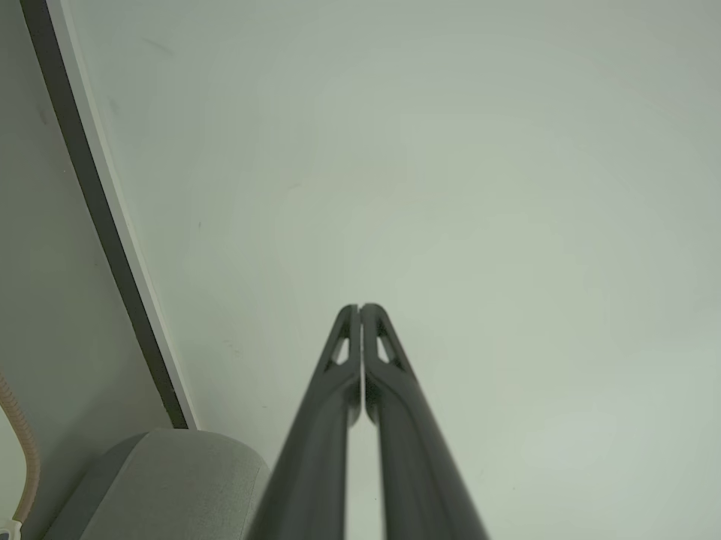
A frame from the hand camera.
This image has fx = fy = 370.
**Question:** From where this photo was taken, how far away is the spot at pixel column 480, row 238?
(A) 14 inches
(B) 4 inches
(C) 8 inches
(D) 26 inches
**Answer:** (D) 26 inches

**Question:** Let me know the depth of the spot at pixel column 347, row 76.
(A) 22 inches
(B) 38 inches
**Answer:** (A) 22 inches

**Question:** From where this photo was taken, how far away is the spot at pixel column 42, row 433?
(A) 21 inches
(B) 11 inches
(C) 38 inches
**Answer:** (A) 21 inches

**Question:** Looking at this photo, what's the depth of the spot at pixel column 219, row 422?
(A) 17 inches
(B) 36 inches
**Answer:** (B) 36 inches

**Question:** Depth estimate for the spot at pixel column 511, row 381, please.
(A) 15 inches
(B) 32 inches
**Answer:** (B) 32 inches

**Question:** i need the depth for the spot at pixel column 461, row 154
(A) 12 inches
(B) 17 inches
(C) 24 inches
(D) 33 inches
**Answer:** (C) 24 inches

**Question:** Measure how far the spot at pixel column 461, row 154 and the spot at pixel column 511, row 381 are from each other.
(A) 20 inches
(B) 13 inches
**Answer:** (A) 20 inches

